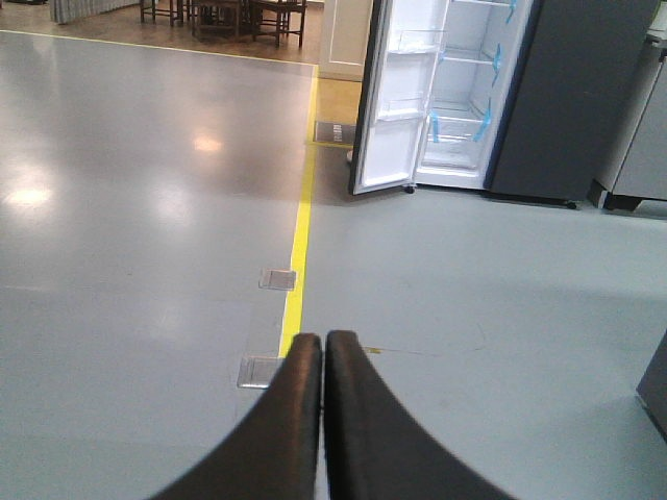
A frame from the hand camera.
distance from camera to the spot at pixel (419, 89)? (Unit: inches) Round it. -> Approx. 89 inches
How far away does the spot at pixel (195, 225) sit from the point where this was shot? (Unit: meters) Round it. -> Approx. 2.04 meters
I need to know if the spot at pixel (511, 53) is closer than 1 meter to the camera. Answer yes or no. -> No
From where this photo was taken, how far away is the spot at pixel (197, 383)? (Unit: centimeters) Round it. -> Approx. 131 centimeters
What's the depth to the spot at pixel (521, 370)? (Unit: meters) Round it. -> Approx. 1.46 meters
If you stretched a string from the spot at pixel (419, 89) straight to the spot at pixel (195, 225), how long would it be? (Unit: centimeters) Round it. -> Approx. 112 centimeters
